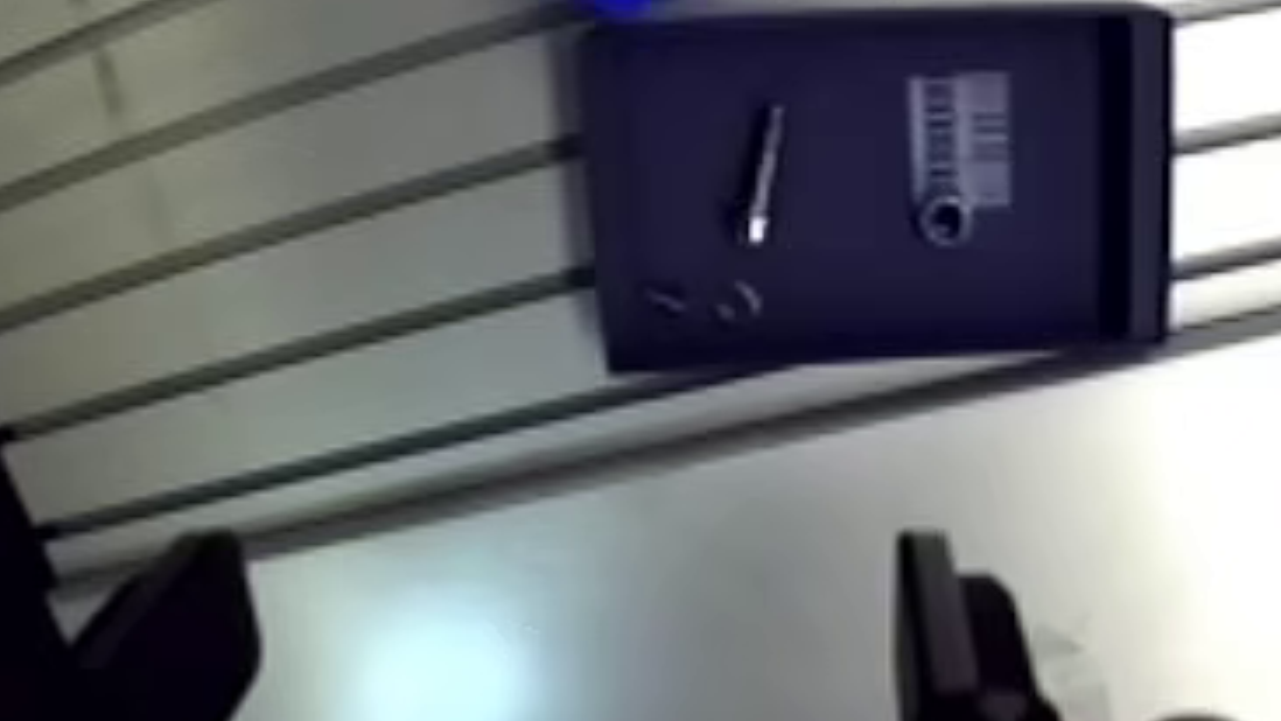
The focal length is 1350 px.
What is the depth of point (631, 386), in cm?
53.0
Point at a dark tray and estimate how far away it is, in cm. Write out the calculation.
Pixel: (1051, 281)
Edge pixels: (593, 199), (1166, 169)
Size in the image = √((1166 - 593)² + (199 - 169)²) = 574 px
Real size ≈ 20.8 cm
Depth = focal length · real size / size in the image = 1350 · 20.8 / 574 = 48.9 cm
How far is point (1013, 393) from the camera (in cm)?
51.9
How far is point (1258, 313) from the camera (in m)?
0.519
